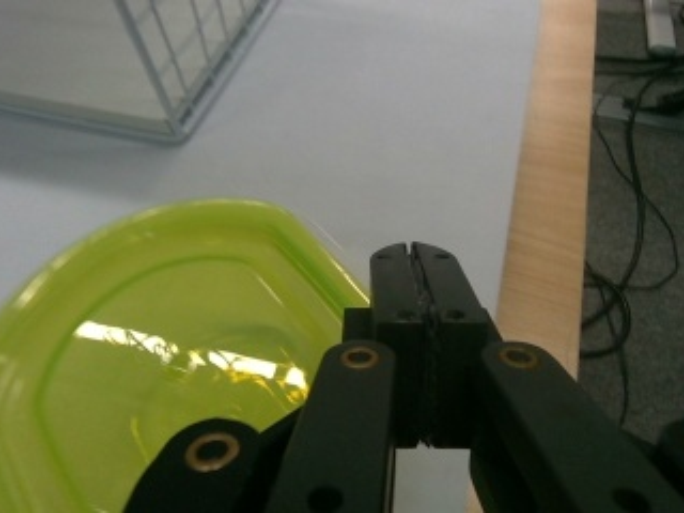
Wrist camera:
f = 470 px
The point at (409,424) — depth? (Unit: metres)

0.079 metres.

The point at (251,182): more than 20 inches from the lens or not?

No.

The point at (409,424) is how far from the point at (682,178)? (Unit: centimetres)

130.7 centimetres.

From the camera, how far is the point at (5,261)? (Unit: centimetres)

21.9 centimetres.

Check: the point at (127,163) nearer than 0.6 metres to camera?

Yes.

